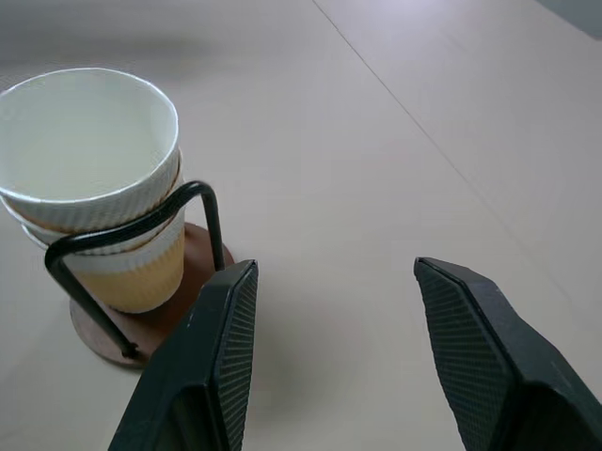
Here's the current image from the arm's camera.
Out of the point at column 31, row 121 and the point at column 394, row 44, the one further from the camera is the point at column 394, row 44.
The point at column 91, row 334 has a depth from the camera of 22.7 cm.
From the camera's viewpoint, the farther of the point at column 485, row 14 and the point at column 560, row 318 is the point at column 485, row 14.
Relative to the camera, the point at column 151, row 314 sits at a depth of 23.2 cm.
